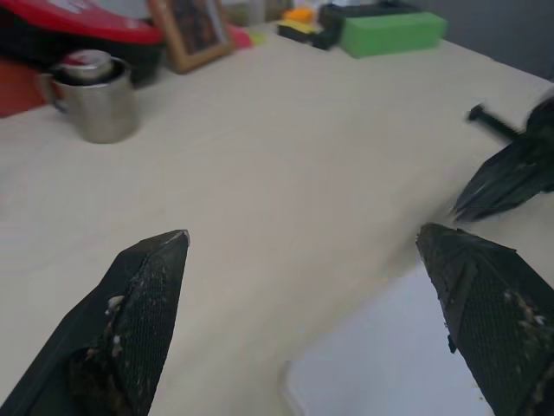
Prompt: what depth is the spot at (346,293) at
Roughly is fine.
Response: 26 cm.

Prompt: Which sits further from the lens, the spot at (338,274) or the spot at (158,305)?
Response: The spot at (338,274).

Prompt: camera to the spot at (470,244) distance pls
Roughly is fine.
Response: 8 cm.

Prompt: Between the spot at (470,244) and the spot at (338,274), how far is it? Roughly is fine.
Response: 20 cm.

